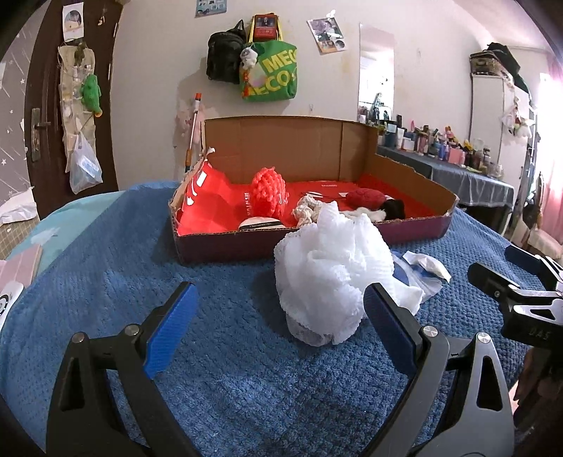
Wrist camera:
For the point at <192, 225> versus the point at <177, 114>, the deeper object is the point at <177, 114>.
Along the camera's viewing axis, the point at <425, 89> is 1181 mm out.
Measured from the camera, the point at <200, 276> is 186 mm away.
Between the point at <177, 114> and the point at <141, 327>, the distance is 1417 mm.
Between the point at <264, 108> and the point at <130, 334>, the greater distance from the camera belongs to the point at <264, 108>.
